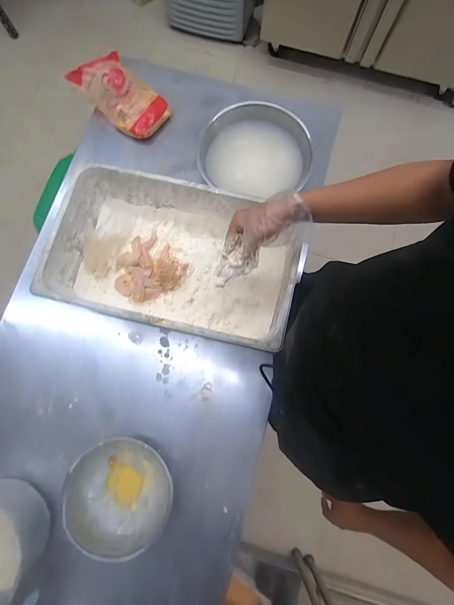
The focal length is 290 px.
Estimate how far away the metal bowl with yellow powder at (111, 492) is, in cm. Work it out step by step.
Edge pixels: (118, 437), (117, 562)
Actual size ≈ 27.5 cm
Size in pixels = √((118 - 117)² + (562 - 437)²) = 125 px
Depth = focal length · actual size / size in pixels = 290 · 27.5 / 125 = 63.8 cm
